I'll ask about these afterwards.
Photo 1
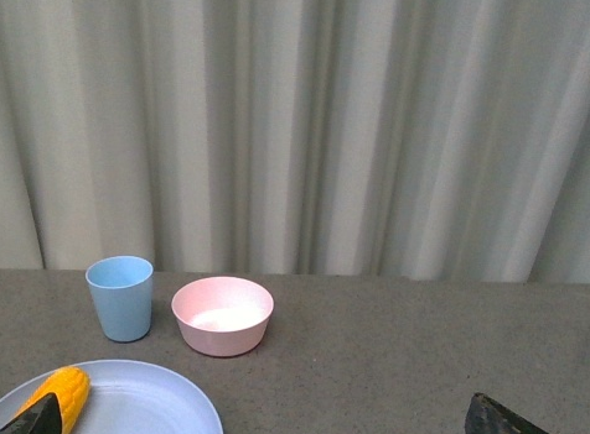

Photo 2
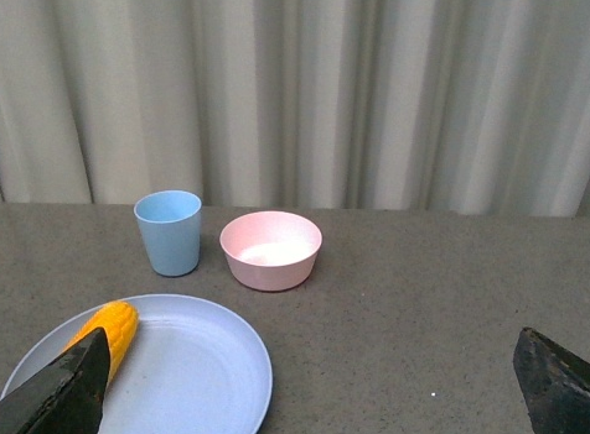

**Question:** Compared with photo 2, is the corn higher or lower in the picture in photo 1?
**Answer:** Lower

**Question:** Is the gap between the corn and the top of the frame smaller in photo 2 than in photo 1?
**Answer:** Yes

